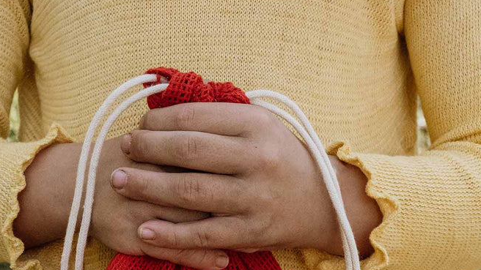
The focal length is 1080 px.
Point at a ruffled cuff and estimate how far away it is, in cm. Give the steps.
Location: (10, 240)
Edges: (29, 268), (53, 121)
Size in the image = √((53 - 29)² + (268 - 121)²) = 149 px
True size ≈ 7.7 cm
Depth = focal length × true size / size in the image = 1080 × 7.7 / 149 = 55.8 cm
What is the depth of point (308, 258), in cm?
56.5
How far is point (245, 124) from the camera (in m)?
0.510
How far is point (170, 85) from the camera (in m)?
0.512
